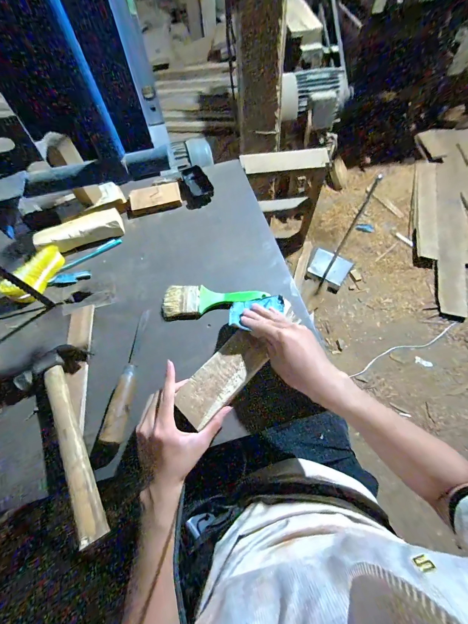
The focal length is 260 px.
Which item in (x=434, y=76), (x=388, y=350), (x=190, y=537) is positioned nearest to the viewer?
(x=190, y=537)

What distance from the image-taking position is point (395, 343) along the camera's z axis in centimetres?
127.2

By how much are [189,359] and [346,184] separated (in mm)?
1663

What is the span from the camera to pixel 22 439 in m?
0.402

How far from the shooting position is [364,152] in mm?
1583

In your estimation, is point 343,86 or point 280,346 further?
point 343,86

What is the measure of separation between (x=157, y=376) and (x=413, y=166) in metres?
1.926

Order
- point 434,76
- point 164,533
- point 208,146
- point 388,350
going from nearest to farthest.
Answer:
1. point 164,533
2. point 208,146
3. point 388,350
4. point 434,76

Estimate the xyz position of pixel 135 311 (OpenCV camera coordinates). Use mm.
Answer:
(-187, -1, 499)

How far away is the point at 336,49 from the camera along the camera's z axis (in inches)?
48.08

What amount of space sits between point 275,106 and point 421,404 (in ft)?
4.398

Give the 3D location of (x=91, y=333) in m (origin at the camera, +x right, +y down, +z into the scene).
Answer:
(-0.256, 0.039, 0.476)

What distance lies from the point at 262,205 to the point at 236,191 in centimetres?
93.3

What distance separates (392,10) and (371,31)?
0.141 m

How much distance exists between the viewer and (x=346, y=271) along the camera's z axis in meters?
1.446

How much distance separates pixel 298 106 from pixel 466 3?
2.390ft

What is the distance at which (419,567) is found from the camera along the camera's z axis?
0.785 ft

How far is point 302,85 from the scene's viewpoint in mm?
1088

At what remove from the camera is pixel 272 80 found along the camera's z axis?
94.7 centimetres

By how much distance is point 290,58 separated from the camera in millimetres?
1268

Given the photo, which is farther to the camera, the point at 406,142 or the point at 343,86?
the point at 406,142

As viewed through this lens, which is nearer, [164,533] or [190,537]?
[164,533]

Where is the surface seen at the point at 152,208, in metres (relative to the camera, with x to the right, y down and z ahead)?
(-0.192, -0.242, 0.619)
